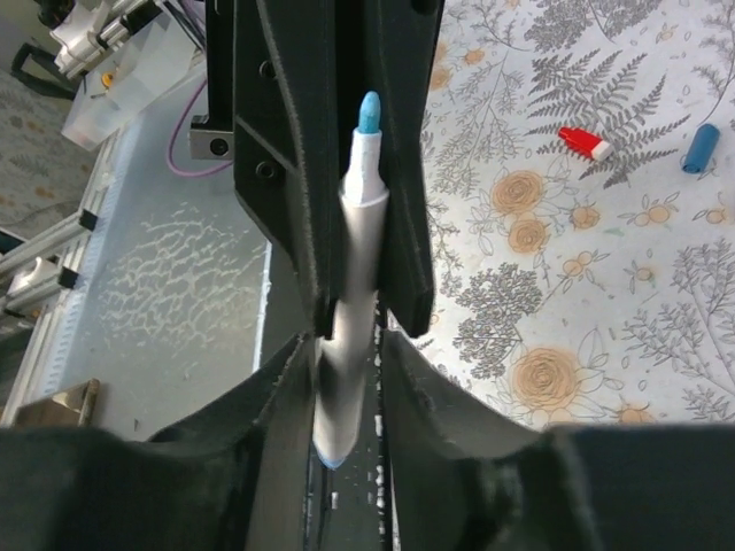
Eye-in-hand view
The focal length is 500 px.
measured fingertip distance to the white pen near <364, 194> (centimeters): 5.7
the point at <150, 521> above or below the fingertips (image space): below
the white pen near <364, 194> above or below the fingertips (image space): above
